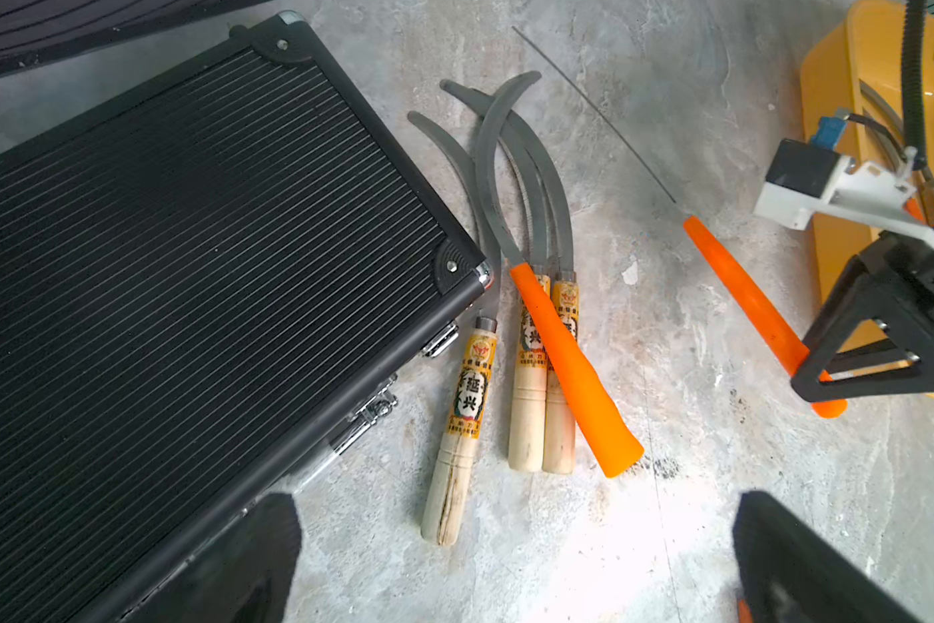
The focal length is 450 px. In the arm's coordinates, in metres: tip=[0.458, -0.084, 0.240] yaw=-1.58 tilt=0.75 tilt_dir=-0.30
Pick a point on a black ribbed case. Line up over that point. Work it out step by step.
Black ribbed case: pixel (160, 296)
Spot straight below the gripper: (428, 414)
Error right in the image ~ -0.143 m
Error up in the image ~ 0.061 m
Image right, in the arm's axes = (cos(yaw), sin(yaw)) = (cos(-1.58), sin(-1.58)) = (-0.009, -1.000)
Image up, in the arm's axes = (-sin(yaw), cos(yaw)) = (1.000, -0.009)
Move = error right * image right + error up * image up = -0.143 * (-0.009, -1.000) + 0.061 * (1.000, -0.009) = (0.062, 0.142) m
Goal = tip + move = (0.458, -0.084) + (0.062, 0.142) = (0.520, 0.058) m
Length of the move = sqrt(0.062**2 + 0.142**2) = 0.155 m
Lined up before the move (within 0.02 m)? 0.155 >= 0.02, so no
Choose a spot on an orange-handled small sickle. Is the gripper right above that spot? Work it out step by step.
Orange-handled small sickle: pixel (742, 290)
Spot straight below the gripper: (428, 414)
Error right in the image ~ 0.200 m
Error up in the image ~ 0.077 m
Image right, in the arm's axes = (cos(yaw), sin(yaw)) = (cos(-1.58), sin(-1.58)) = (-0.009, -1.000)
Image up, in the arm's axes = (-sin(yaw), cos(yaw)) = (1.000, -0.009)
Move = error right * image right + error up * image up = 0.200 * (-0.009, -1.000) + 0.077 * (1.000, -0.009) = (0.075, -0.201) m
Goal = tip + move = (0.458, -0.084) + (0.075, -0.201) = (0.533, -0.285) m
Length of the move = sqrt(0.075**2 + (-0.201)**2) = 0.215 m
Lined up (within 0.02 m)? 0.215 >= 0.02, so no
